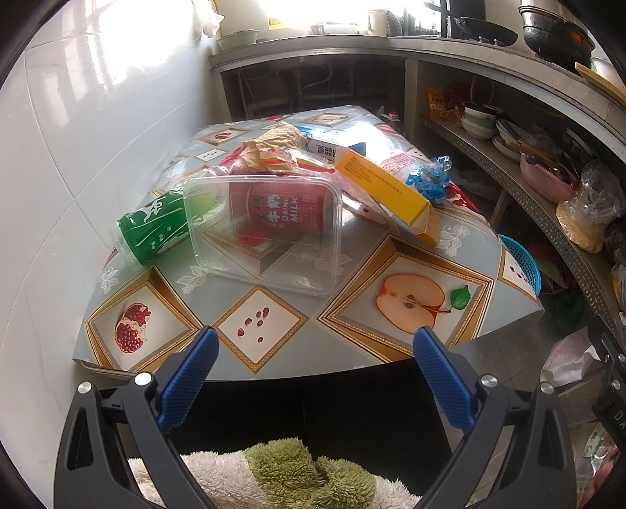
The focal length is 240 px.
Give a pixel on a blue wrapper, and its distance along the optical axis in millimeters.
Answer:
(430, 178), 276 millimeters

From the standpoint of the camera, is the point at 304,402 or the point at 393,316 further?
the point at 393,316

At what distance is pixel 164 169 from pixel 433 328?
62.8 centimetres

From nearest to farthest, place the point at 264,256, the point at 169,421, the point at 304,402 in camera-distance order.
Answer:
the point at 169,421
the point at 304,402
the point at 264,256

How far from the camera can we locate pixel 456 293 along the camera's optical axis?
204mm

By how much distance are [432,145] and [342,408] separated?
1.34 m

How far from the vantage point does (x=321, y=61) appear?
103.8 centimetres

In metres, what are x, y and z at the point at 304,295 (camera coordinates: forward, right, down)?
(0.223, -0.008, 0.030)

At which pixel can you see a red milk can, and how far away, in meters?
[286,210], 0.197 meters

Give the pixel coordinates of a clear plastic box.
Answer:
(270, 231)

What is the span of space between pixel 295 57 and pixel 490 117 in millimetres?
984

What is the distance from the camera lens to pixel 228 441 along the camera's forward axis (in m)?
0.15

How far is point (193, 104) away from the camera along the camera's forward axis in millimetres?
673

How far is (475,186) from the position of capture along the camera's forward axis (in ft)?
3.28

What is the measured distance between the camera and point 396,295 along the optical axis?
213 millimetres

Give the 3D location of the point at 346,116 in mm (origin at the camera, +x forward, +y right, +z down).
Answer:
(581, 92, -411)

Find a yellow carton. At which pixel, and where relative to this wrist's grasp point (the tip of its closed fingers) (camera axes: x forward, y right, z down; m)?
[385,188], offset (0.086, 0.070, -0.107)

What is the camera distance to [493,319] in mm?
177

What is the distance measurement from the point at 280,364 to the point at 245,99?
173.2cm

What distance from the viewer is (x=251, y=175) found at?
0.18 meters

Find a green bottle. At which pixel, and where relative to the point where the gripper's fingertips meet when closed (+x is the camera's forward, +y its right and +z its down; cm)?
(153,231), offset (10.2, -18.5, -7.2)

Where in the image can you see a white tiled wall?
[59,157]
